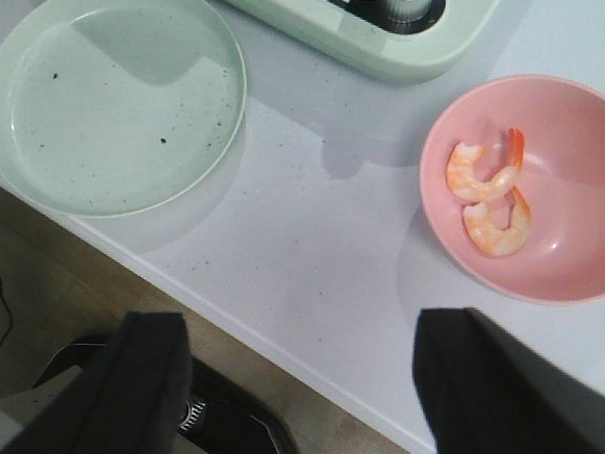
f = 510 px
Guess how far pixel (75, 190) is from the lens. Use cm. Number only.
35.1
For this image, is the camera closer to pixel (211, 343) or not, when compared with pixel (347, 221)? (yes/no)
No.
the depth at pixel (249, 150) in cm? Number only.
35.9
At what distance from the camera does pixel (394, 367) appear in cm? Number only.
32.0
Give an estimate of the distance between pixel (114, 192) and pixel (211, 343). Use cm. Number only.
84.9
Give the depth of pixel (114, 192) relative to the camera. Use cm. Number only.
34.9
Checking: how far is pixel (535, 186) from my camera right now in cm? Number only.
34.0
how far pixel (249, 150) from pixel (394, 367)
Use cm. Number only.
17.4
